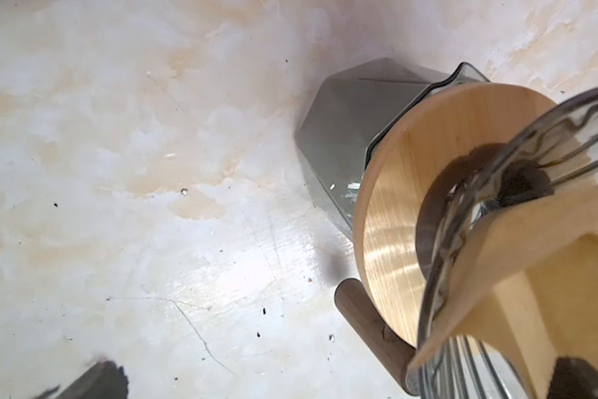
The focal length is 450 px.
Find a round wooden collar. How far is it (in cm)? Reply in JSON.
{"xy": [451, 131], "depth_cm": 15.9}
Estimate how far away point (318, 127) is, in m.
0.25
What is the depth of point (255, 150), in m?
0.25
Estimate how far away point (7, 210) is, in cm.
21.9
